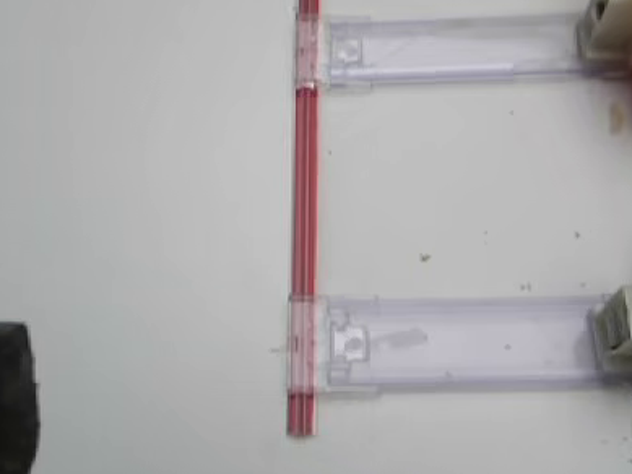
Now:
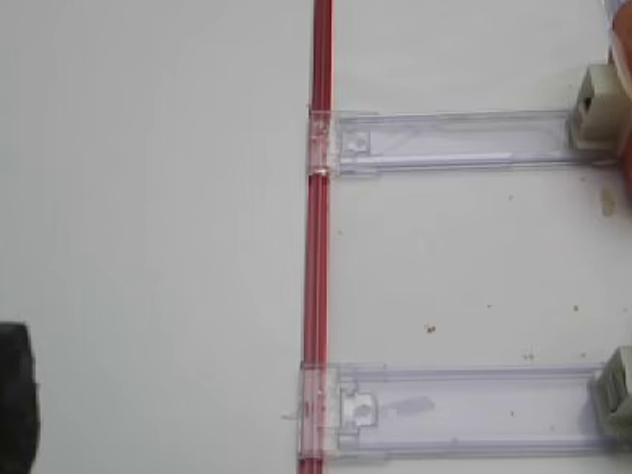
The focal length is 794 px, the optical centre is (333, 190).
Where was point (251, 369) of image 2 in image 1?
[237, 300]
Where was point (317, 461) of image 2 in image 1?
[307, 397]
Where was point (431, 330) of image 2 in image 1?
[426, 259]
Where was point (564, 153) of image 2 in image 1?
[572, 63]
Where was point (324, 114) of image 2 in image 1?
[311, 19]
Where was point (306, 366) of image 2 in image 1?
[294, 298]
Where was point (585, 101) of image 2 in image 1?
[598, 6]
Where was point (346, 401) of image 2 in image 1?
[337, 335]
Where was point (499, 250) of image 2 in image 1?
[498, 172]
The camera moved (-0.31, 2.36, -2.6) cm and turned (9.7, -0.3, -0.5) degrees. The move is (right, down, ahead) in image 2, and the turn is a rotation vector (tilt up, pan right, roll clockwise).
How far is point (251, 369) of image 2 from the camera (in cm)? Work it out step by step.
Same point in image 1: (237, 300)
Lens distortion: small
With the camera's turn undone = (237, 300) rotated by (-9.7, 0.3, 0.5) degrees = (236, 441)
Disparity in y = 441 - 369 = 72 px
Pixels from centre = 441 - 190 = 251 px
Depth = (focal length · move down - pixels from centre · move ahead) / disparity = (794 · 2.36 - 251 · (-2.6)) / 72 = (1873.84 - (-652.6)) / 72 = 2526.44 / 72 = 35.1 cm
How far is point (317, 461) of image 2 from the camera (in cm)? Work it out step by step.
Same point in image 1: (307, 397)
Lens distortion: small
With the camera's turn undone = (307, 397) rotated by (-9.7, 0.3, 0.5) degrees = (307, 548)
Disparity in y = 548 - 461 = 87 px
Pixels from centre = 548 - 190 = 358 px
Depth = (focal length · move down - pixels from centre · move ahead) / disparity = (794 · 2.36 - 358 · (-2.6)) / 87 = (1873.84 - (-930.8)) / 87 = 2804.64 / 87 = 32.2 cm
